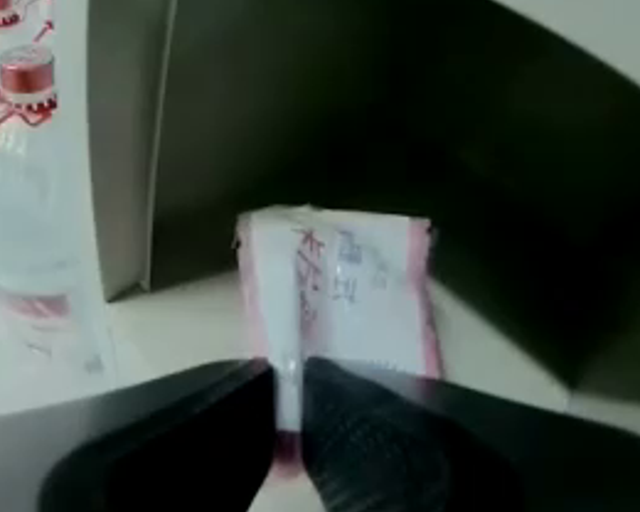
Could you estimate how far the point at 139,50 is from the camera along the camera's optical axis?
0.092 m

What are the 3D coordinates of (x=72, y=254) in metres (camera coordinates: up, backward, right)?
(-0.009, -0.382, -0.286)

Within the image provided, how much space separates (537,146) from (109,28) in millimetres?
358

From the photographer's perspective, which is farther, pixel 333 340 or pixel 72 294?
pixel 72 294

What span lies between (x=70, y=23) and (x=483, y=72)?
331 millimetres

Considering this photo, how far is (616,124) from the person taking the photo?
265mm

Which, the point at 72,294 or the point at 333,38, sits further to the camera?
the point at 72,294

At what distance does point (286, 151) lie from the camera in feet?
0.876

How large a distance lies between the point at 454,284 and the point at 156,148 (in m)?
0.243

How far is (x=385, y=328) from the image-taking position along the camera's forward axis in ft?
0.493

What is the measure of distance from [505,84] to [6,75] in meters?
0.498

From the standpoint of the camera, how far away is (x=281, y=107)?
221mm

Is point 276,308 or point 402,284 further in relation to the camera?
point 402,284

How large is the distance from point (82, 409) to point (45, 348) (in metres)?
0.545

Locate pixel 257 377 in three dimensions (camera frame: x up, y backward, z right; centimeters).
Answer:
(-3.6, -10.8, -1.8)

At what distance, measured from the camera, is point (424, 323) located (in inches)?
6.18

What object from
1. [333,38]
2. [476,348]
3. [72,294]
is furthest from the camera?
[72,294]

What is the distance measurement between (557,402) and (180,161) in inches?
11.93

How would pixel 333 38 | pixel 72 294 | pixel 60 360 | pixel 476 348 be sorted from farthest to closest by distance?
pixel 60 360 → pixel 72 294 → pixel 476 348 → pixel 333 38

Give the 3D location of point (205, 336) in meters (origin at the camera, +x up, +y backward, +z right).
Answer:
(-0.045, -0.199, -0.061)

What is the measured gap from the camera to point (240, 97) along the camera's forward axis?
7.37 inches

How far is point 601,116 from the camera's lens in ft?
0.881

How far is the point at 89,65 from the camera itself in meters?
0.086
